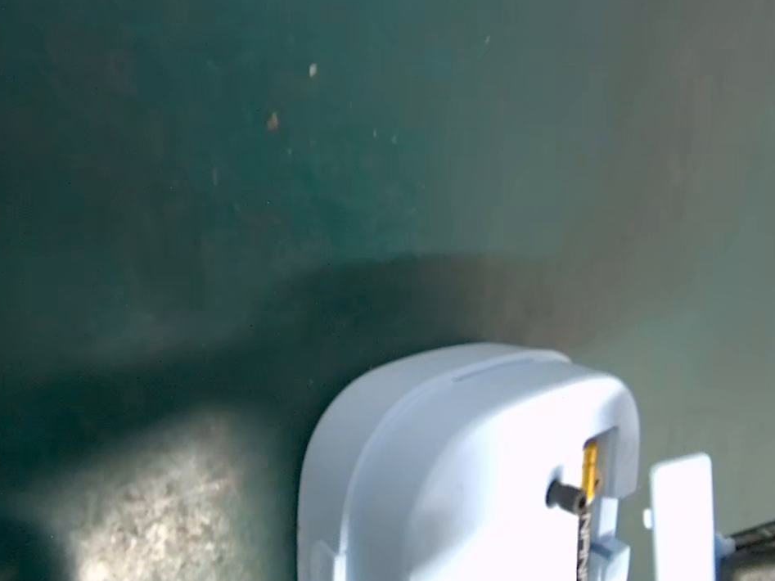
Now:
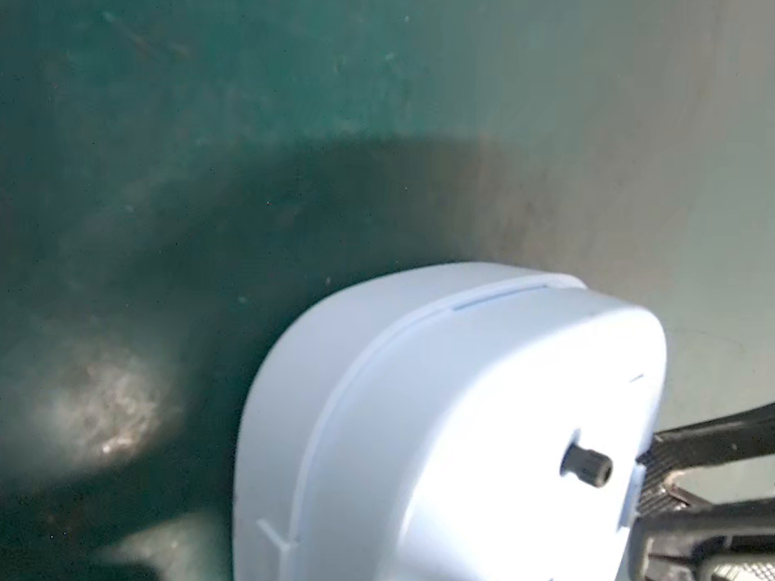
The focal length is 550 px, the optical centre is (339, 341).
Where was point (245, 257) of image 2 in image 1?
[313, 351]
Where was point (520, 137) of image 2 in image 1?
[517, 257]
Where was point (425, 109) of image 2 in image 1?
[440, 243]
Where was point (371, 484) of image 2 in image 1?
[402, 508]
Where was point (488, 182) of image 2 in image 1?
[492, 292]
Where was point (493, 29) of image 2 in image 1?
[489, 184]
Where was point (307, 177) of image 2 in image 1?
[355, 295]
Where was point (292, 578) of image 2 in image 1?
out of view
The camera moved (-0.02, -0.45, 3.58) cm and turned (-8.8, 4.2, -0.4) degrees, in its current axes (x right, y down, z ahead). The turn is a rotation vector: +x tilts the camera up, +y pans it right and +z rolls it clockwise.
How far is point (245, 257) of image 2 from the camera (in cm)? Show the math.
Same point in image 1: (313, 351)
Lens distortion: small
Without the rotation = (313, 351) rotated by (8.8, -4.2, 0.4) degrees = (272, 265)
Parallax in x = 272 - 245 = 27 px
Pixels from centre = 272 - 339 = -67 px
Depth = (focal length * move right - pixels from centre * move ahead) / parallax = (550 * (-0.02) - (-67) * 3.58) / 27 = (-11 - (-239.86)) / 27 = 228.86 / 27 = 8.5 cm
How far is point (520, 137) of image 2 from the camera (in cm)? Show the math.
Same point in image 1: (517, 257)
Lens distortion: small, but non-square pixels can throw off triangulation
Estimated depth ~ 12.4 cm
